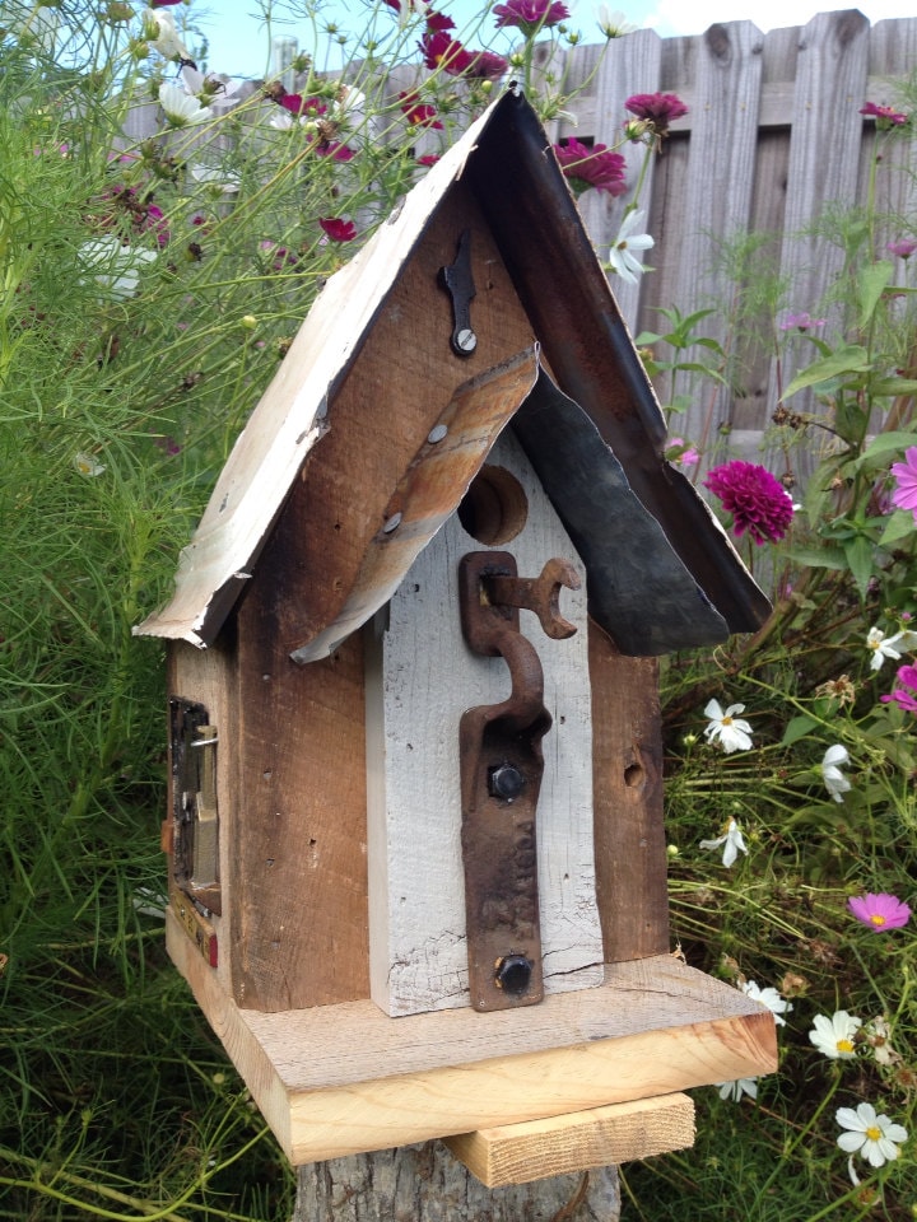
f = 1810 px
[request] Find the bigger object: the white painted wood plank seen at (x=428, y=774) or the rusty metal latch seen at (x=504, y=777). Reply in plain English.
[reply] The white painted wood plank is bigger.
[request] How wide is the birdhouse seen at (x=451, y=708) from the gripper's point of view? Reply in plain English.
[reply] I'd estimate 23.9 cm.
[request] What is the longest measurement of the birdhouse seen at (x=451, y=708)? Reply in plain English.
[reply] Around 42.2 cm long.
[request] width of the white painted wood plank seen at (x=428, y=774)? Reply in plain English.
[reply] Close to 8.8 cm.
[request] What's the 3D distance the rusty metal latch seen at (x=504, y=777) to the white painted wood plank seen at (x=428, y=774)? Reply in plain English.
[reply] They're about 3.1 cm apart.
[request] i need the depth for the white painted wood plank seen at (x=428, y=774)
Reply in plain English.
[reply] Around 72.2 cm.
